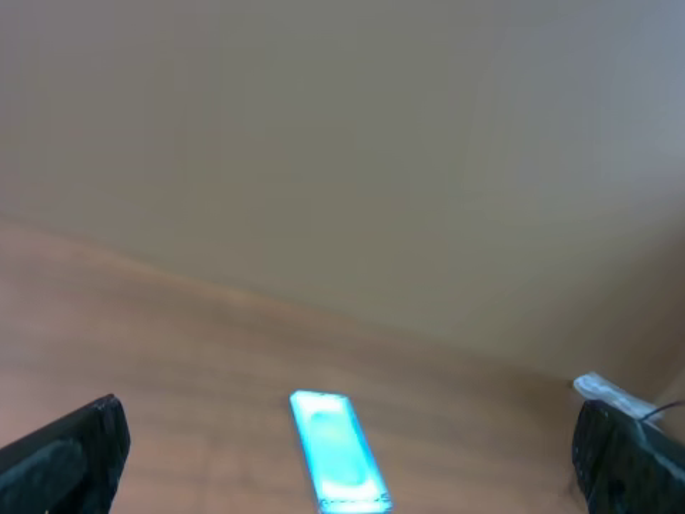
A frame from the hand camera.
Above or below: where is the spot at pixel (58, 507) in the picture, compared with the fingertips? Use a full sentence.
The spot at pixel (58, 507) appears below the fingertips in the picture.
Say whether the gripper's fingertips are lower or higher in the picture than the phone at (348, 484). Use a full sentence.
In the picture, the gripper's fingertips appear higher than the phone at (348, 484).
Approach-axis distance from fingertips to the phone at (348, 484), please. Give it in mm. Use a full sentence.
Counting only the direction the gripper points, the phone at (348, 484) is ahead of the jaw tips by 215 millimetres.
